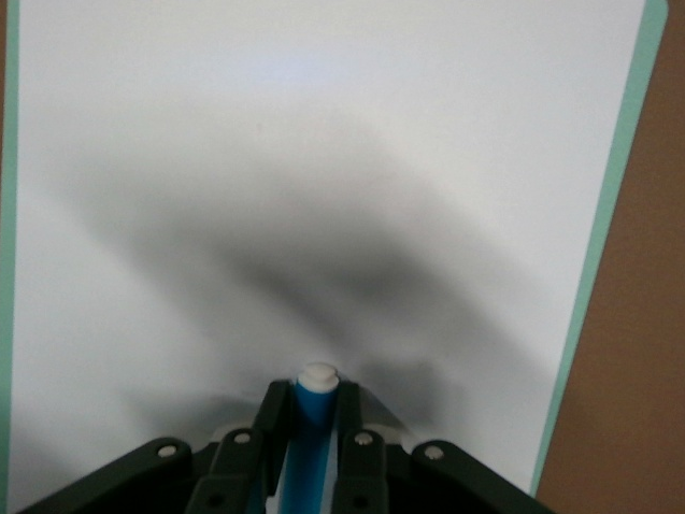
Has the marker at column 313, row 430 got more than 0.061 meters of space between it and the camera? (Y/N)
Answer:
Y.
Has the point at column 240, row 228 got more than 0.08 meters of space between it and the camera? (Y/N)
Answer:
Y.
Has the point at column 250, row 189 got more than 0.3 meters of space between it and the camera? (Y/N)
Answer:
N.
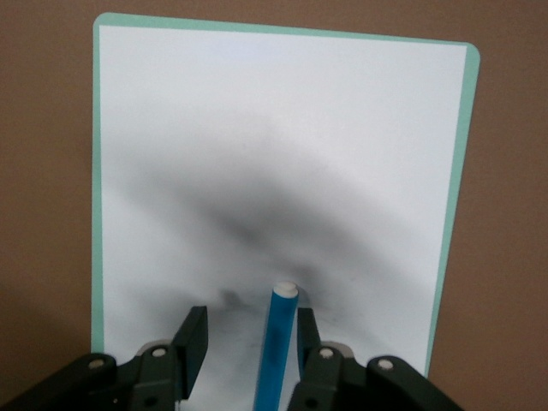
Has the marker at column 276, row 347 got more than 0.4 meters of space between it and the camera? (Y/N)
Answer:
N.
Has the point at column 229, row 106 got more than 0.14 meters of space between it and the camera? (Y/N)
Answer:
Y.
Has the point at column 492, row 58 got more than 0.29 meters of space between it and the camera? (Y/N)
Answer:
N.
